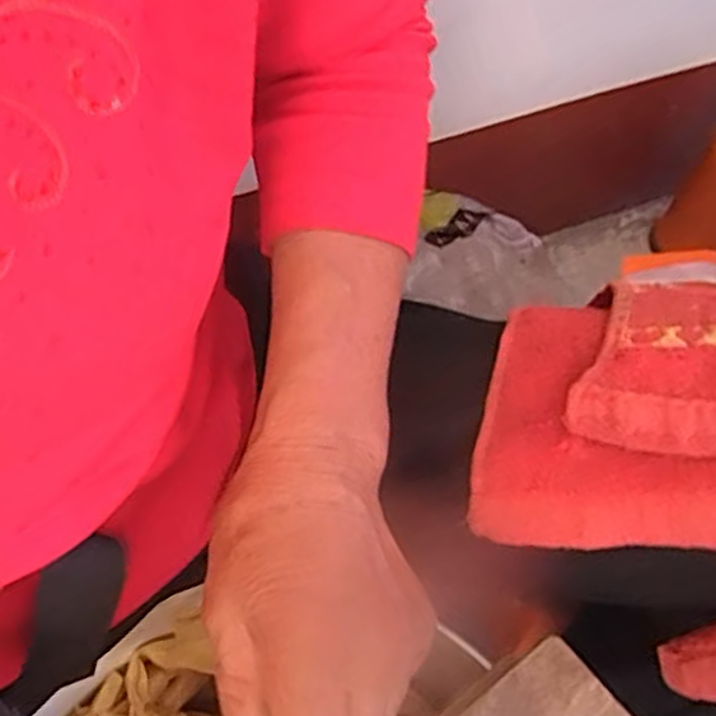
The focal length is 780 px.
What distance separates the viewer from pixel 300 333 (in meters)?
0.296

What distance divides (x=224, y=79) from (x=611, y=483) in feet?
0.688

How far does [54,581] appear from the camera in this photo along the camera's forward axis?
26.3 centimetres

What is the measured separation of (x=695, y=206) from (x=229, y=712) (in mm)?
799

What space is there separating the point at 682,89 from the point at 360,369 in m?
0.702

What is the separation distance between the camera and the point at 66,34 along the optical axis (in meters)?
0.180

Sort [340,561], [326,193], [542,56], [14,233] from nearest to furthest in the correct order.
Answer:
[14,233], [340,561], [326,193], [542,56]

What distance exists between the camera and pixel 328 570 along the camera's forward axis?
256mm

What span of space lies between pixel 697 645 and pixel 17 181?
1.071 feet

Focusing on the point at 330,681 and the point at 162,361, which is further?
the point at 162,361

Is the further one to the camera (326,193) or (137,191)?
(326,193)

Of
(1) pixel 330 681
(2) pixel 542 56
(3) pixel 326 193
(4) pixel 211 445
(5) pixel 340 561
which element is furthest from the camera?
(2) pixel 542 56

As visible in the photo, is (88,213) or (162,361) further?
(162,361)

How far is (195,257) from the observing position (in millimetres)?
256

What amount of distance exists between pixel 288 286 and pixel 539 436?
12.1cm

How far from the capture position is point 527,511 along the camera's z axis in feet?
1.069

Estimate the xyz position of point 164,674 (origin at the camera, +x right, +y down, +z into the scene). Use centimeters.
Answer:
(-11.5, 18.8, 44.5)

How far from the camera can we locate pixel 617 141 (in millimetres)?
911

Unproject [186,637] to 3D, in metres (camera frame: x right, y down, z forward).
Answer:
(-0.089, 0.145, 0.390)

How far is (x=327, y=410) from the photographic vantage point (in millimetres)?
285

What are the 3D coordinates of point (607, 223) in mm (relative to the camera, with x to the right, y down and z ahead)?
(276, -150, 926)

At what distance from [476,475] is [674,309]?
0.108 meters

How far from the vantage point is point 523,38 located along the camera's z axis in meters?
0.640
